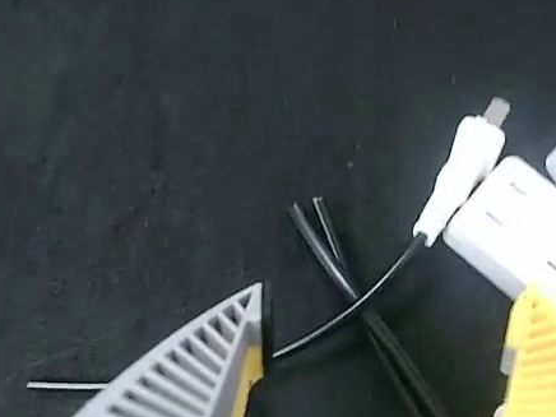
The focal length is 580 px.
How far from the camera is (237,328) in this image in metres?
0.112

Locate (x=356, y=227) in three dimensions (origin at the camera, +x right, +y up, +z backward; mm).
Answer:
(26, -6, -187)

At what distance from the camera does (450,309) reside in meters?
0.178

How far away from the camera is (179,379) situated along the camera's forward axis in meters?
0.098

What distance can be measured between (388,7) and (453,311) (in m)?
0.115

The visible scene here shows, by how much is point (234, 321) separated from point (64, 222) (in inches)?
3.83

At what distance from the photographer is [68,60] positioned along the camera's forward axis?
0.696ft

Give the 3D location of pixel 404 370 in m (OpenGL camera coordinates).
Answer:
(0.037, -0.047, -0.168)

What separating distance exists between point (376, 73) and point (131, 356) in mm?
126

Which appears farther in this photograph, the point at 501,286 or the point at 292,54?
the point at 292,54

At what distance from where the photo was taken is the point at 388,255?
0.603ft

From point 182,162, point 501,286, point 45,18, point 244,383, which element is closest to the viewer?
point 244,383

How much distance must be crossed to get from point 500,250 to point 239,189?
0.275ft

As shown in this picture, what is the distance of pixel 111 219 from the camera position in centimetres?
19.1

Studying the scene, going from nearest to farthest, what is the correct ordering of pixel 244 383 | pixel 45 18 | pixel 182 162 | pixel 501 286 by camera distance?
pixel 244 383 → pixel 501 286 → pixel 182 162 → pixel 45 18

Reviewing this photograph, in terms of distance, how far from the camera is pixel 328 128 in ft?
0.656

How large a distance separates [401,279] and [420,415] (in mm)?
40

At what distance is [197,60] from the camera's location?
211 mm

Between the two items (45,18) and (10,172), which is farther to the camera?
(45,18)

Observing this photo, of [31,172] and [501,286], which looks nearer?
[501,286]

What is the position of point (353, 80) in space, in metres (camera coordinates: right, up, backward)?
(0.027, 0.046, -0.206)

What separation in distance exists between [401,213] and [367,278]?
2.5cm

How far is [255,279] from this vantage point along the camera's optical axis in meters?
0.182
